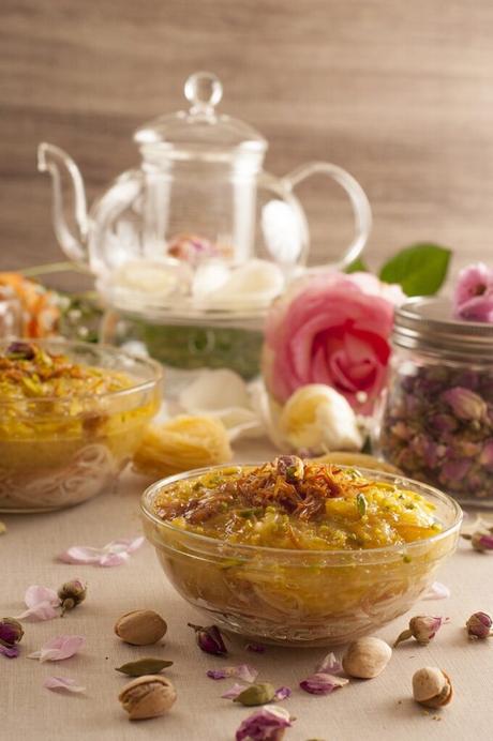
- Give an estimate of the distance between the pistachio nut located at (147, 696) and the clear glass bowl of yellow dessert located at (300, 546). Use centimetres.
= 8.1
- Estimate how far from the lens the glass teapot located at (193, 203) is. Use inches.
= 42.2
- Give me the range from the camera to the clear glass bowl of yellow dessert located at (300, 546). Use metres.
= 0.641
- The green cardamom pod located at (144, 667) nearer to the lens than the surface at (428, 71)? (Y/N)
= Y
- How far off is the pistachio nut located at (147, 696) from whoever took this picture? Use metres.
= 0.608
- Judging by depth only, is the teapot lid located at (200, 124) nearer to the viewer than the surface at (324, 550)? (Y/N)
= N
